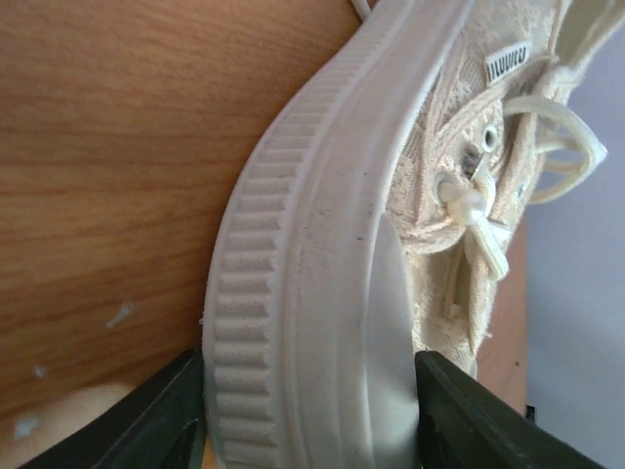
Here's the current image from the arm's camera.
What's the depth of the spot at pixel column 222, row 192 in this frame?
About 0.104m from the camera.
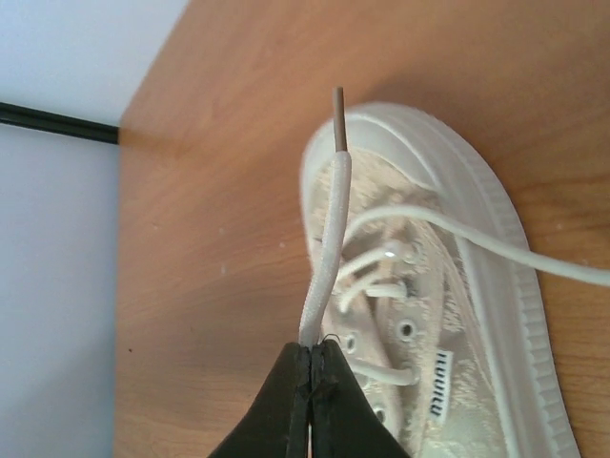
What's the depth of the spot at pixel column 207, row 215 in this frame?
About 0.412m from the camera.
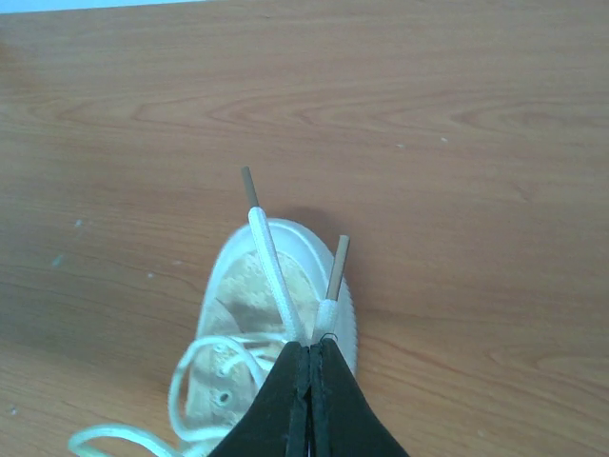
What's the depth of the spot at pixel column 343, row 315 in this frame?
About 0.231m from the camera.
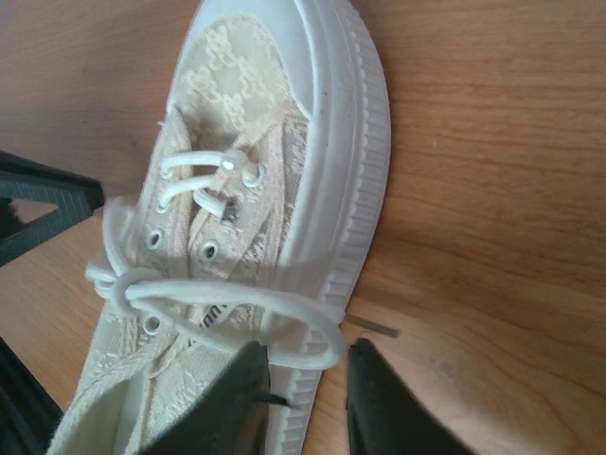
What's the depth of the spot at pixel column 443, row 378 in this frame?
About 0.128m from the camera.
